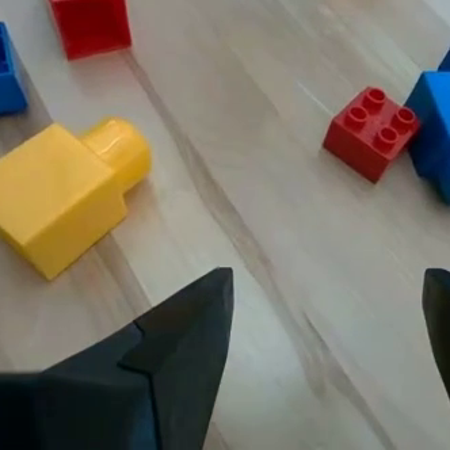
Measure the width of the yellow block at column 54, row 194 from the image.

approx. 41 mm

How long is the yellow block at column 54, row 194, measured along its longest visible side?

approx. 59 mm

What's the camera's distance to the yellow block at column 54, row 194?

approx. 140 mm

